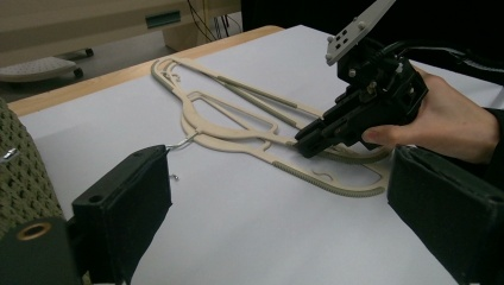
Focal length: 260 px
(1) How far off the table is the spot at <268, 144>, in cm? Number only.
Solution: 0
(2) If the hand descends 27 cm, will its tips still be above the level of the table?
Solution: No.
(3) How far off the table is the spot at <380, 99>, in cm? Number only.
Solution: 9
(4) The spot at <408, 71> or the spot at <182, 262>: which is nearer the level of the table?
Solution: spot at <182, 262>
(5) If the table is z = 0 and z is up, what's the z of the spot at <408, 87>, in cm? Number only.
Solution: 10
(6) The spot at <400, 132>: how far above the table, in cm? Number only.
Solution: 7
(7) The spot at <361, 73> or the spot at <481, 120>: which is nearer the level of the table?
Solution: spot at <481, 120>
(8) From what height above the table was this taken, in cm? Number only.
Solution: 21
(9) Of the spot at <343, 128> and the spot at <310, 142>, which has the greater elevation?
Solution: spot at <343, 128>
